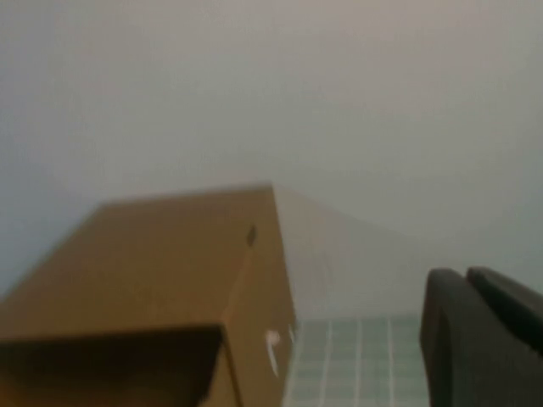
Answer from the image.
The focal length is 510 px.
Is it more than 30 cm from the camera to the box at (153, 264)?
Yes.
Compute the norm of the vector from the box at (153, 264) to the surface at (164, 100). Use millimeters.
~256 mm
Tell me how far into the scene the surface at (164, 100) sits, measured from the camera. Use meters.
It's 0.74 m away.
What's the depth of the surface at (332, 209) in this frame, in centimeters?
78 cm or so.
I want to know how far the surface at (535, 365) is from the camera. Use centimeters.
The depth is 8 cm.
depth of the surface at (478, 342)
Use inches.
Roughly 3 in from the viewpoint.
